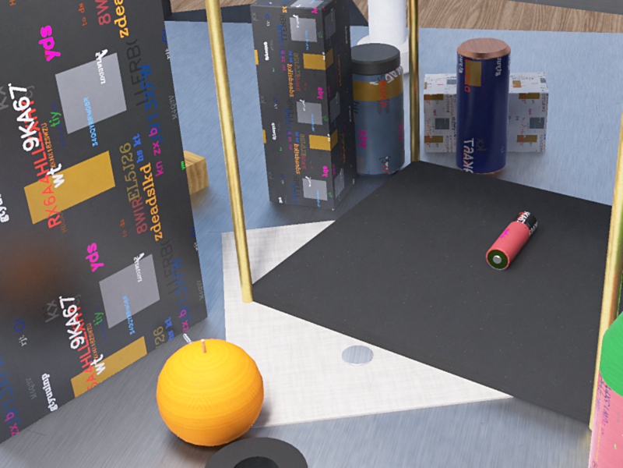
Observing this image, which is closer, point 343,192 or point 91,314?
point 91,314

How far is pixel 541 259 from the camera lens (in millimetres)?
830

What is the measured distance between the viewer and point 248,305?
81.9 cm

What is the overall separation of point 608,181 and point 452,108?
179 mm

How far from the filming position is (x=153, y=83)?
691 mm

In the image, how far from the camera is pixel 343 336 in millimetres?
772

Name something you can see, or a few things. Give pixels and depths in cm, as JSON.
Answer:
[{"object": "coin", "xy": [357, 355], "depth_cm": 74.6}, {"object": "can", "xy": [482, 105], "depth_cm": 95.7}, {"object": "box", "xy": [306, 99], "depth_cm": 90.6}, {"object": "jar", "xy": [378, 108], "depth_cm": 97.0}]

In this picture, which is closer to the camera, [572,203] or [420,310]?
[420,310]

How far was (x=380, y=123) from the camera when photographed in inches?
38.53

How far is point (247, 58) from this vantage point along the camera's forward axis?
1359 mm

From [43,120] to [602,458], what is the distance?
411 mm

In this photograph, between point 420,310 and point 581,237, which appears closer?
point 420,310

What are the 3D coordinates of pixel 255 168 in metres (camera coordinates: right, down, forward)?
(-0.061, -0.072, 1.053)

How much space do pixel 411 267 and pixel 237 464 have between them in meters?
0.27

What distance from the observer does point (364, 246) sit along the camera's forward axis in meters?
0.87

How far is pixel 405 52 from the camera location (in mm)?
1250

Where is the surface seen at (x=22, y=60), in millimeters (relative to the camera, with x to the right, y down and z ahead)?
(-183, -110, 609)

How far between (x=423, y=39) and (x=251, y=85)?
0.28 metres
